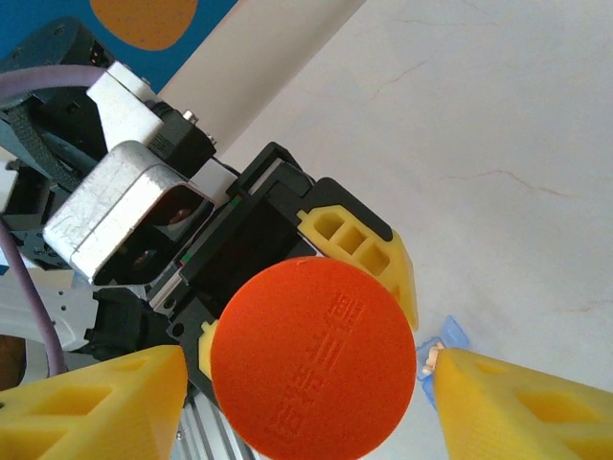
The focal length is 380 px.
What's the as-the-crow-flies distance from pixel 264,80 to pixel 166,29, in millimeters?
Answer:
195 mm
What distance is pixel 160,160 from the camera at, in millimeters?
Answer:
114 mm
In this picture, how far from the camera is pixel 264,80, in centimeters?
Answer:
72 cm
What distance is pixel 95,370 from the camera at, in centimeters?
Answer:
8 cm
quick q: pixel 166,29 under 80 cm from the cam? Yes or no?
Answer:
yes
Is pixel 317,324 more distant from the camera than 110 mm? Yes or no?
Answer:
no
